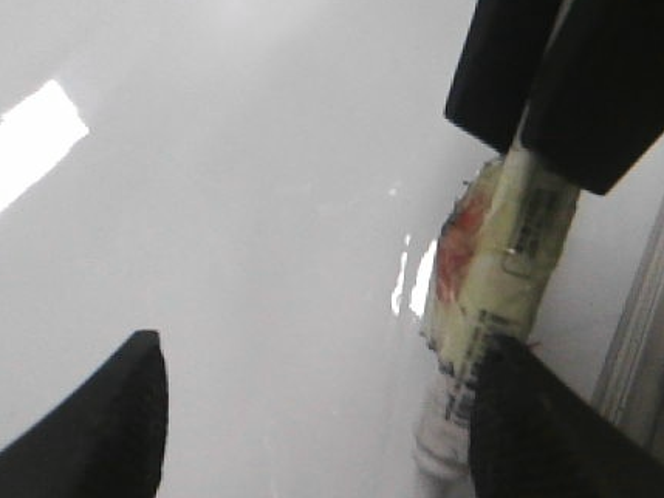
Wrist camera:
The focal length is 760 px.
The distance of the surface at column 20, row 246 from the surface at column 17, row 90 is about 0.051 m.
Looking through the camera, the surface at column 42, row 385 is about 0.192 m away.
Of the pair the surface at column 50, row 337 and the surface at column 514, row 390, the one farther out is the surface at column 50, row 337.
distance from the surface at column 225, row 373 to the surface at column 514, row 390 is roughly 0.119 m
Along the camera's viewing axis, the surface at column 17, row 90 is 0.223 m out.
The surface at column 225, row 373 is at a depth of 0.207 m.
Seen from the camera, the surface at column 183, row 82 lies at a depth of 0.242 m.
